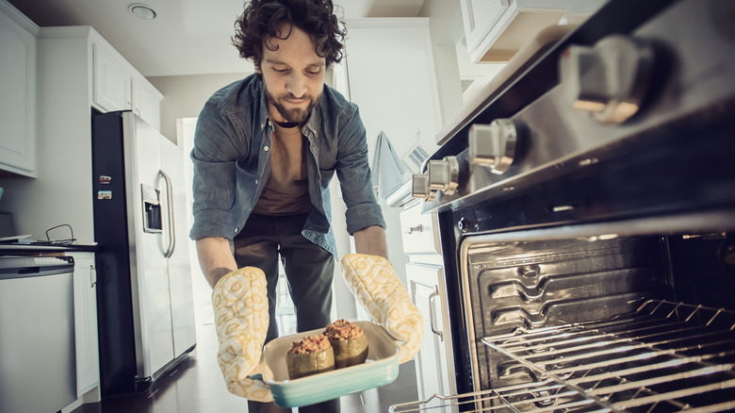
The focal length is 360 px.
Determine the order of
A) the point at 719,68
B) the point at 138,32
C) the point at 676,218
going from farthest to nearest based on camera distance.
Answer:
the point at 138,32 → the point at 676,218 → the point at 719,68

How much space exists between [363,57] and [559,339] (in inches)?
97.1

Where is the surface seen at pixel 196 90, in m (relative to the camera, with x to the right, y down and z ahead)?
(-1.93, -1.30, 4.09)

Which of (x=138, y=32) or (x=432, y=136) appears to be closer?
(x=432, y=136)

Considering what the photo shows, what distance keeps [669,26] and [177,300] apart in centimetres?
322

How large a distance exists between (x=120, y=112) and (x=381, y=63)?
184 centimetres

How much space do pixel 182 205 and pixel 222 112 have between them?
7.80 ft

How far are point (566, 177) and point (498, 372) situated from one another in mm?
482

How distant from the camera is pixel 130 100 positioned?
131 inches

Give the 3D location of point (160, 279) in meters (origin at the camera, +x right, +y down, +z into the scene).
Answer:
(-1.48, 0.52, 2.59)

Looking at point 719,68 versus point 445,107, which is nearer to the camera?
point 719,68

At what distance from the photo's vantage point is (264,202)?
1210 mm

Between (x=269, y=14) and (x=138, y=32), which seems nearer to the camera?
(x=269, y=14)

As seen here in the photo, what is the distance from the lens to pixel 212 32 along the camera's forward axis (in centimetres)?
338

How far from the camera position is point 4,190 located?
2445 millimetres

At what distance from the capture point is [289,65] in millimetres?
993

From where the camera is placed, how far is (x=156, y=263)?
255 cm

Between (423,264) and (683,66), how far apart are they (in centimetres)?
103

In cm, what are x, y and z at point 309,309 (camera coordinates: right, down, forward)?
(-19, 34, 120)

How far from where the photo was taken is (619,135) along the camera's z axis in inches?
11.1

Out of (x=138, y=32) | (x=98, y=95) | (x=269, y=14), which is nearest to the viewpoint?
(x=269, y=14)

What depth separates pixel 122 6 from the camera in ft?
9.56

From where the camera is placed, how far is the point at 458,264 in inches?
28.4
